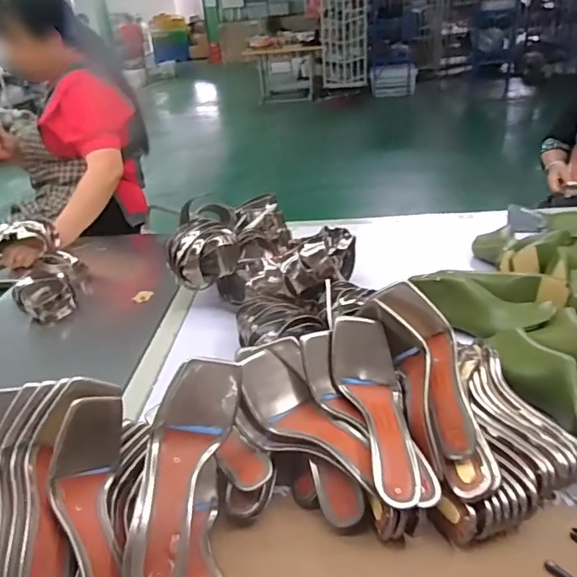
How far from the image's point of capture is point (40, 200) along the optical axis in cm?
147.6

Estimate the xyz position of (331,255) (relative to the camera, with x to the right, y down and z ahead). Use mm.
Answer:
(78, -61, 933)

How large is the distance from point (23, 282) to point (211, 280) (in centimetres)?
36.2

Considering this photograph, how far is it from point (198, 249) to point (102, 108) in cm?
78.0

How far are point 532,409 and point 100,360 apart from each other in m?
0.826

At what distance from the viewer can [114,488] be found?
21.46 inches

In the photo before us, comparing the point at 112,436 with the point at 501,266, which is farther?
the point at 501,266

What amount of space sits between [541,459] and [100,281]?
950 mm

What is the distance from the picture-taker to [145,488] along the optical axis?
0.504 metres

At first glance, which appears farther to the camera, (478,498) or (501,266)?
(501,266)

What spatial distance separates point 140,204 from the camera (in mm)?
1563

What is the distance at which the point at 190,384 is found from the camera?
1.793 ft

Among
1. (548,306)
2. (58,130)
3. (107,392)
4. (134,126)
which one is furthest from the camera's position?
(134,126)

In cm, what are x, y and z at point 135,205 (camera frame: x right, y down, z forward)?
(-45.9, -25.0, 152.7)

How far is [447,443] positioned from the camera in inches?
21.49

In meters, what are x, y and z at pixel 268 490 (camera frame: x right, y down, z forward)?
(-0.022, 0.223, 0.561)

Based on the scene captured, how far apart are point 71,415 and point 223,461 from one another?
0.174 meters

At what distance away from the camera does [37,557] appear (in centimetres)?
46.4

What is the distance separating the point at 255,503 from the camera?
21.72 inches

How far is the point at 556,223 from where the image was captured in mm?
1153

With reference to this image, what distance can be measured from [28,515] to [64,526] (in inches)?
1.37

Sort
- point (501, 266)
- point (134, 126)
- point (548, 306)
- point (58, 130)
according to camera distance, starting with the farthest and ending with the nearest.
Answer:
point (134, 126) > point (58, 130) > point (501, 266) > point (548, 306)

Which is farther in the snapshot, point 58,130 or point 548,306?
point 58,130
